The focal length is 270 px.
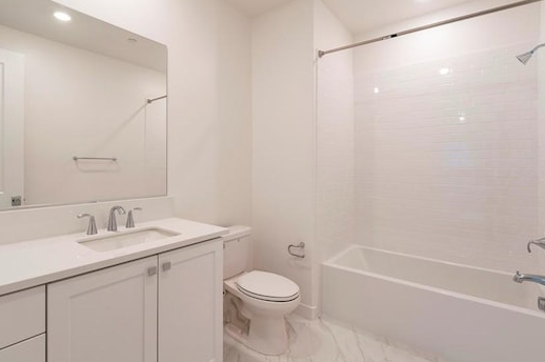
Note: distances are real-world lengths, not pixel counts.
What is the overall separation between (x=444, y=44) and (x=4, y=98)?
3101 mm

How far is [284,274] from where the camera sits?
7.78 ft

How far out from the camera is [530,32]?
2.12 m

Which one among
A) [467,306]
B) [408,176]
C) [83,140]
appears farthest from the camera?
[408,176]

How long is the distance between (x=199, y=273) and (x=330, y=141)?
1.60 meters

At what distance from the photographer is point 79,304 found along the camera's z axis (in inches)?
38.2

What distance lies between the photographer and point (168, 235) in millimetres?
1536

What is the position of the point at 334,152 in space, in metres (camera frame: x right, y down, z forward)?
(0.55, -0.27, 2.50)

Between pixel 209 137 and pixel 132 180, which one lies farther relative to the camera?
pixel 209 137

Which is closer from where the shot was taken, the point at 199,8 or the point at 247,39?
the point at 199,8

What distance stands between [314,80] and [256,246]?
1522 millimetres

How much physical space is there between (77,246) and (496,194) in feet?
9.42

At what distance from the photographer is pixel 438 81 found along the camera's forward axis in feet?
8.05

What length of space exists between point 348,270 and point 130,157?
5.82ft

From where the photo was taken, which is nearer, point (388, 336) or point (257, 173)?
point (388, 336)

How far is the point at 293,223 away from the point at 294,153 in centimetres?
59

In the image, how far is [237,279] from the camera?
2014mm

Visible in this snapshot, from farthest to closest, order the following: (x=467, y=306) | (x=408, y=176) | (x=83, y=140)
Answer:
(x=408, y=176), (x=467, y=306), (x=83, y=140)

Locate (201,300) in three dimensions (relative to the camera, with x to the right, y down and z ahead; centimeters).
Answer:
(-36, 61, 141)

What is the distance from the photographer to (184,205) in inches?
77.0

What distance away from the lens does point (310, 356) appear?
1.81 m

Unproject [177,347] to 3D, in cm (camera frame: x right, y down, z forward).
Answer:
(-45, 78, 130)

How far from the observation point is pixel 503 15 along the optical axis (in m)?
2.20
